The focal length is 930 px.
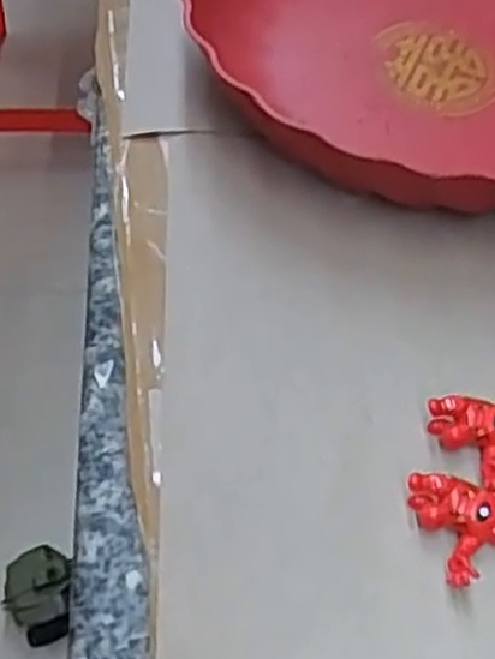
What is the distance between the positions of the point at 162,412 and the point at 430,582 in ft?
0.37

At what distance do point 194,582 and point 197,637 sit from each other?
1.8 centimetres

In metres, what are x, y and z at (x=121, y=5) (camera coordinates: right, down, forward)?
(-0.064, -0.167, 0.487)

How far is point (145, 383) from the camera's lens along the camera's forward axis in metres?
0.35

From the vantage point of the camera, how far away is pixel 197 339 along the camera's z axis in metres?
0.36

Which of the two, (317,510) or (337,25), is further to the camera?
(337,25)

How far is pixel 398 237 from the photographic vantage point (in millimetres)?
390

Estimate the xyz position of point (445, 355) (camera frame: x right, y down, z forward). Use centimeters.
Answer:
(7.7, 1.0, 36.0)

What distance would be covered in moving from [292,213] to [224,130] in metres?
0.06

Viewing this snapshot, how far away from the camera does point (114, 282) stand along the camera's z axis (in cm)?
38.6

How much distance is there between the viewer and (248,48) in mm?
447

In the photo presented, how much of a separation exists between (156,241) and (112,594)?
14.7 centimetres

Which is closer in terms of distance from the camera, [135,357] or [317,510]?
[317,510]

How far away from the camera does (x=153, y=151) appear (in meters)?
0.42

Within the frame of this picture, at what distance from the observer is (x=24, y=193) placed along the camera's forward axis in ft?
4.97

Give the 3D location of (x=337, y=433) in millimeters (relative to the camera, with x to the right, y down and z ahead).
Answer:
(33, 38, 342)

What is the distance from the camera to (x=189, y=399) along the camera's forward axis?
0.35 metres

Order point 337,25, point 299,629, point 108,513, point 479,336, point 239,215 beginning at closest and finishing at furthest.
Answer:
point 299,629 < point 108,513 < point 479,336 < point 239,215 < point 337,25

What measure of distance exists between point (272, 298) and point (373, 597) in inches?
5.02

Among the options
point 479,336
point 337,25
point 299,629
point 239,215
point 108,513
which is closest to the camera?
point 299,629

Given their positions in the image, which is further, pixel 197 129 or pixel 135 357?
pixel 197 129

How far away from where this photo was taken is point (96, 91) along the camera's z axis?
458 mm

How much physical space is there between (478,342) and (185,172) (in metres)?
0.15
